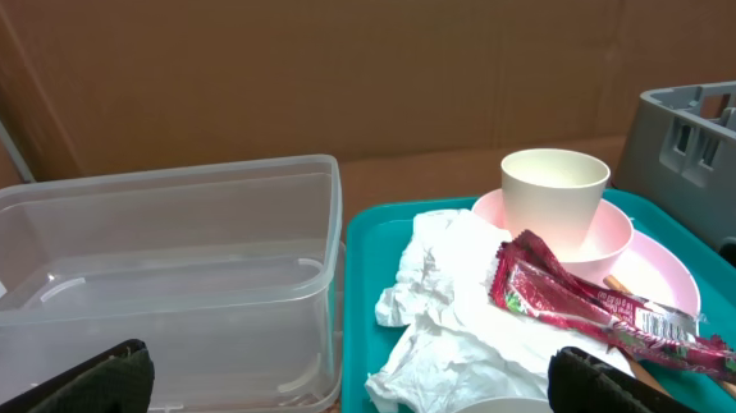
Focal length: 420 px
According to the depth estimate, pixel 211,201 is 0.382 m from the camera.
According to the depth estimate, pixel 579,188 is 0.297 m from the camera.
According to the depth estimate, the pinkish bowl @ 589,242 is 0.329 m from the camera.
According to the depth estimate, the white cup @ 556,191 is 0.300 m from the camera.
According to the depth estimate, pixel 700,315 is 0.303 m from the camera.
